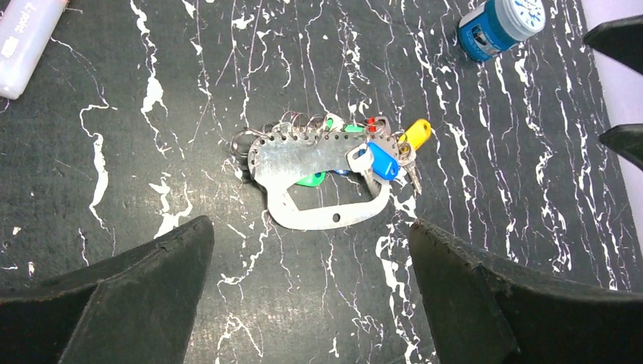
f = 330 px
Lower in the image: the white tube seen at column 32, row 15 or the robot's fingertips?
In the image, the robot's fingertips appear lower than the white tube seen at column 32, row 15.

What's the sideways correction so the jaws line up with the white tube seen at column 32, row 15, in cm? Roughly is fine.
Something like 17 cm to the left.

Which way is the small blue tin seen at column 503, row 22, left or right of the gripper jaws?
The small blue tin seen at column 503, row 22? right.

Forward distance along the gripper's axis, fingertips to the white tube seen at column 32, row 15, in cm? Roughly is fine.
Around 13 cm to go.

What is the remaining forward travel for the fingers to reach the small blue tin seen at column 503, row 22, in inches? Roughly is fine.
Estimated 12 in.

